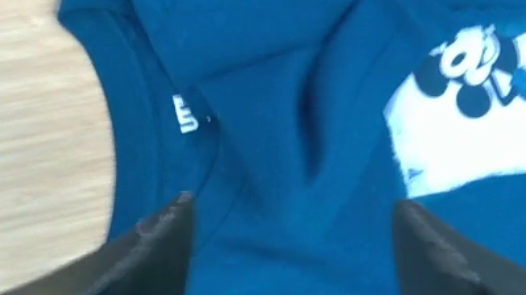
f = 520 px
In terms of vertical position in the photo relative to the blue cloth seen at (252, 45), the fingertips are further down.
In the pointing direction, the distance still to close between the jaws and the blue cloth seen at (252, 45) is 6.6 inches.
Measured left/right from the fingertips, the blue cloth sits 1.2 inches left.
